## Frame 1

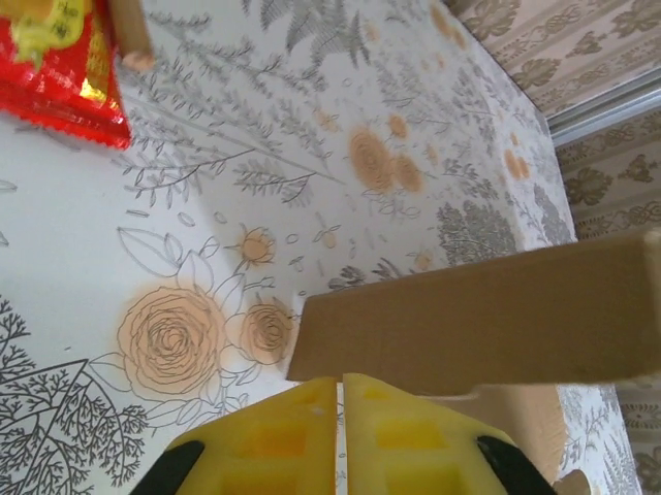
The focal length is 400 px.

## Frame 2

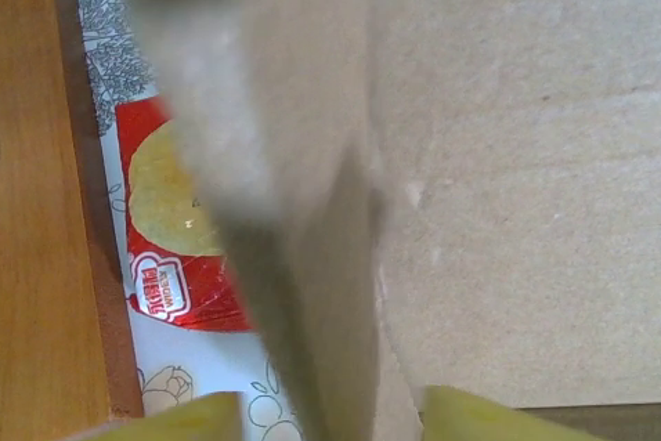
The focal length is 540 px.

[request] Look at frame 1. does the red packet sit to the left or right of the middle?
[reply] Left
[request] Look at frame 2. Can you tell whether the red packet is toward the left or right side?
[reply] Left
